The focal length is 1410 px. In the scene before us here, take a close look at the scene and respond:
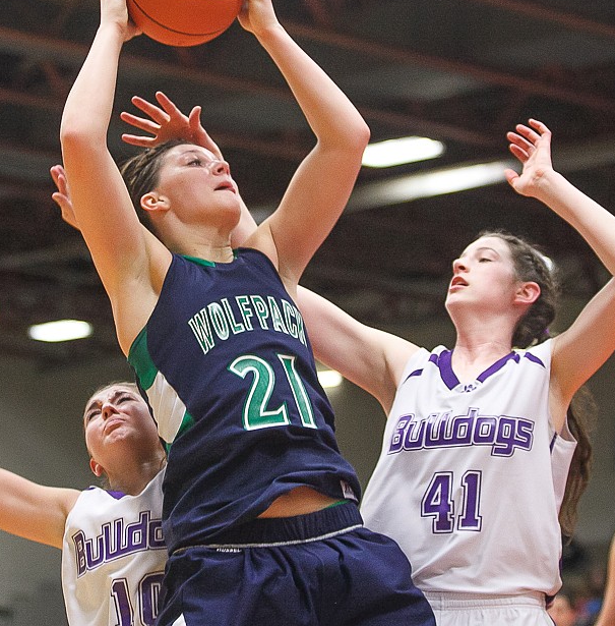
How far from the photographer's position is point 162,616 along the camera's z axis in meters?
3.21

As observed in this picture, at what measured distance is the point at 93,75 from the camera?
3375 millimetres

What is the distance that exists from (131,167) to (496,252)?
1091 mm

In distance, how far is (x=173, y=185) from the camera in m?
3.61

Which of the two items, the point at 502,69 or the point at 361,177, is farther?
the point at 361,177

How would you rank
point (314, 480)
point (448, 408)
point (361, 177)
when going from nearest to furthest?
1. point (314, 480)
2. point (448, 408)
3. point (361, 177)

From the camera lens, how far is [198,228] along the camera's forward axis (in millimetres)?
3605

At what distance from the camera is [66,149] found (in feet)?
10.8

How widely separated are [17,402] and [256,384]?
2102 cm

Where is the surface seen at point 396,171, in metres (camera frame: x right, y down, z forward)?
(0.96, -1.51, 15.09)

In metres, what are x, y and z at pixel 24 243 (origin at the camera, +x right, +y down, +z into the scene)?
(-3.64, -0.89, 18.10)

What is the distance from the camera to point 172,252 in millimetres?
3607

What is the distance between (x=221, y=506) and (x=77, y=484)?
20581 millimetres

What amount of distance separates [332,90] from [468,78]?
927 cm

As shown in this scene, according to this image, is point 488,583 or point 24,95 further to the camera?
point 24,95

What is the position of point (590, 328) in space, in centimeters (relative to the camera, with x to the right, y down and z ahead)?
(75, 4, 375)

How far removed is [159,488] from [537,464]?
1031 millimetres

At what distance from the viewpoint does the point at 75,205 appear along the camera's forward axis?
3371mm

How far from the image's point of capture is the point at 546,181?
152 inches

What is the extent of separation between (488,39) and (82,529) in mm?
8949

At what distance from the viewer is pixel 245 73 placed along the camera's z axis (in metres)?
12.4

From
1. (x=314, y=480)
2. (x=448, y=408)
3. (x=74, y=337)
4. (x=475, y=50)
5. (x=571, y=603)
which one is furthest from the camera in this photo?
(x=74, y=337)

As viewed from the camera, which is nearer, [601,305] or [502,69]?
[601,305]
